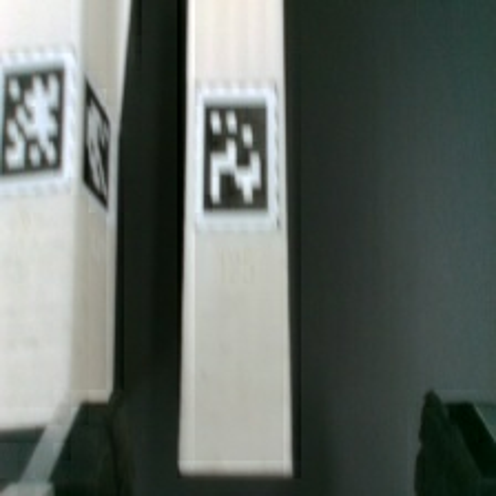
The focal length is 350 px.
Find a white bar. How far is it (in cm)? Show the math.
Pixel: (235, 388)
Opposite edges: (187, 238), (286, 238)
Size in pixels = 286 − 187 = 99 px
True size ≈ 2.9 cm
Depth = focal length × true size / size in pixels = 350 × 2.9 / 99 = 10.3 cm
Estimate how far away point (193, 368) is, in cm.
9.6
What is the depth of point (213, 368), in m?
0.096
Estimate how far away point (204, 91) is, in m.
0.107
